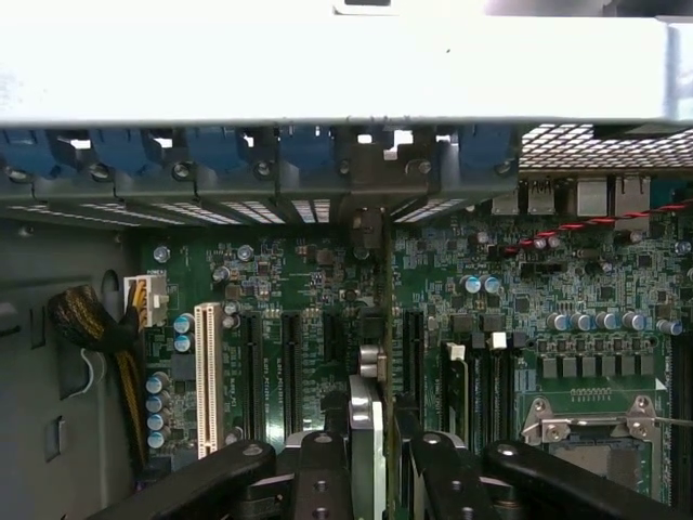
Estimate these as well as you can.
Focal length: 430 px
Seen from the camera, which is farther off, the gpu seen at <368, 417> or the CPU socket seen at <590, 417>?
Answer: the CPU socket
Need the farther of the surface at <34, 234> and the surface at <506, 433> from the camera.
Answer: the surface at <506, 433>
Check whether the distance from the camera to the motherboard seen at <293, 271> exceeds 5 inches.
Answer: yes
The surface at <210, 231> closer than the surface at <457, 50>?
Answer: no
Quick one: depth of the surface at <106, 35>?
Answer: approximately 2.6 inches
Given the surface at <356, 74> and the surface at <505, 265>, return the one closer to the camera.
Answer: the surface at <356, 74>
